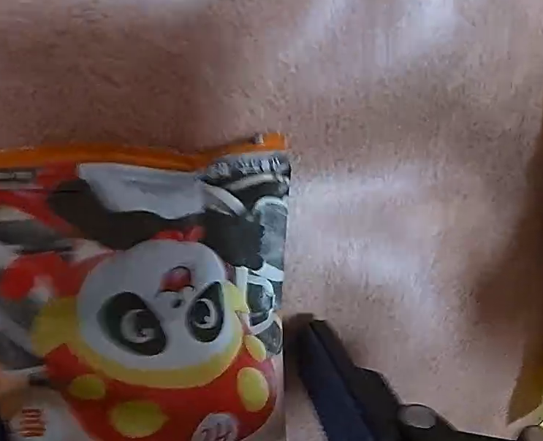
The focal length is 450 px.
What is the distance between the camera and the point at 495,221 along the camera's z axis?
139mm

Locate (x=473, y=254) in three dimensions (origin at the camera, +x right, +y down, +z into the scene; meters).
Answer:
(0.069, 0.011, 0.140)

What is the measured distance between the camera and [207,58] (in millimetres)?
97

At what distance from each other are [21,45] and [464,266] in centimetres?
14.3

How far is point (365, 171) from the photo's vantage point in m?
0.117

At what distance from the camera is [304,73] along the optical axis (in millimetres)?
103

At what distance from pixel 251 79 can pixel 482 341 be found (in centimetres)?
12.6

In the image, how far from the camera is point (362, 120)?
112mm

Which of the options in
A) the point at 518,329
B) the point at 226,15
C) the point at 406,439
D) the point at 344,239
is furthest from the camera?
the point at 518,329

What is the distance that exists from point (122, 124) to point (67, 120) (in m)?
0.013

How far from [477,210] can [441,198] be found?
0.057 feet

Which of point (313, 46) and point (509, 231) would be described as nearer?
point (313, 46)

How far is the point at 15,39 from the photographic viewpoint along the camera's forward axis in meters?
0.081

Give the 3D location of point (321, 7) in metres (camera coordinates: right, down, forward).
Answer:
(0.014, -0.049, 0.097)

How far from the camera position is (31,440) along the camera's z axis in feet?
0.223

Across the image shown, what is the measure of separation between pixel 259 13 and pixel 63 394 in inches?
3.56

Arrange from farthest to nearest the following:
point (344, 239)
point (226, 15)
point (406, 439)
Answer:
point (344, 239) > point (226, 15) > point (406, 439)

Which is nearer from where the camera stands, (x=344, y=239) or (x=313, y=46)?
(x=313, y=46)

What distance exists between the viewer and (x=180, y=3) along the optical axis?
0.091 metres

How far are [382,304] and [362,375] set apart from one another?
4.6 cm

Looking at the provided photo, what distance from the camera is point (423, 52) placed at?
10.8 cm

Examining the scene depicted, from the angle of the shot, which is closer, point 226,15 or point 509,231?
point 226,15

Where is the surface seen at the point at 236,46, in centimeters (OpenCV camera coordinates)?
(-0.7, -4.0, 9.7)
